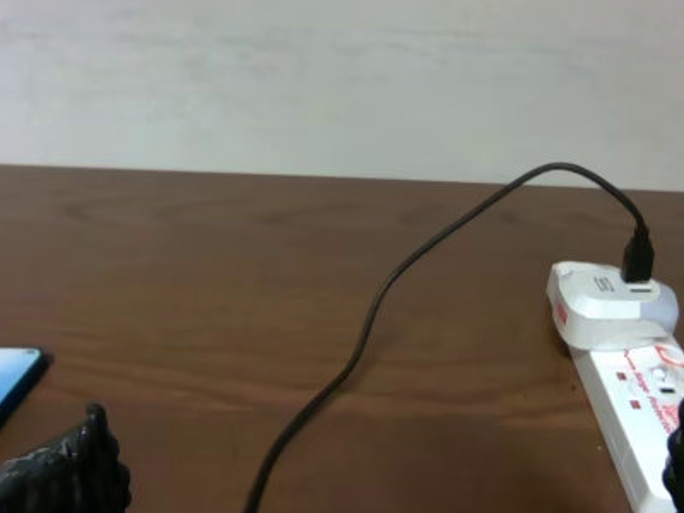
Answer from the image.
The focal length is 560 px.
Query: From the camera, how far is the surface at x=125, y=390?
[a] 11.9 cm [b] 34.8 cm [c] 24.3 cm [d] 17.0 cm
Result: [b] 34.8 cm
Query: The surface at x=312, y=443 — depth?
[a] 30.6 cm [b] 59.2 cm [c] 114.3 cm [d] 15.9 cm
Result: [a] 30.6 cm
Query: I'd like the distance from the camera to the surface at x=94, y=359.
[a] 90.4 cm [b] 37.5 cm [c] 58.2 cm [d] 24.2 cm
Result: [b] 37.5 cm
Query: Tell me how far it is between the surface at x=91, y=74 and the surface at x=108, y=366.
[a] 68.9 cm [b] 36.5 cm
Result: [b] 36.5 cm
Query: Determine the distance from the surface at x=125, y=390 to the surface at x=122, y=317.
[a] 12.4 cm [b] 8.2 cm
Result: [b] 8.2 cm
